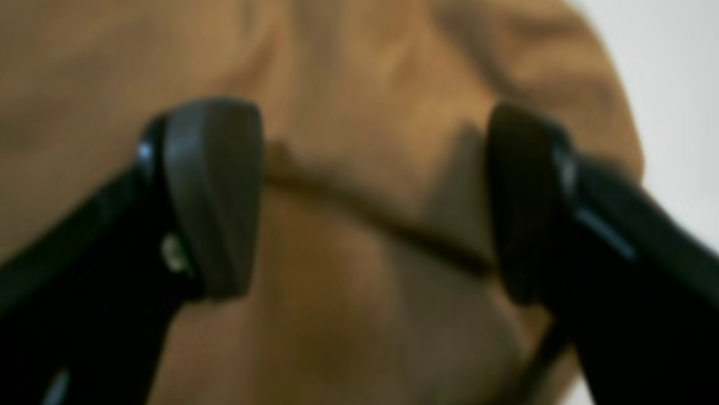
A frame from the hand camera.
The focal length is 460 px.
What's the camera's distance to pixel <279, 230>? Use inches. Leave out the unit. 5
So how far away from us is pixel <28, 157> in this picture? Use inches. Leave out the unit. 5
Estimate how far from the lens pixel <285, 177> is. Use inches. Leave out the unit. 5
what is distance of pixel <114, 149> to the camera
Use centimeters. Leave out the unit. 13
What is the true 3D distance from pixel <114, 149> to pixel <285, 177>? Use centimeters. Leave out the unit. 5
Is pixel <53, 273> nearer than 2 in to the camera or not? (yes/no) no
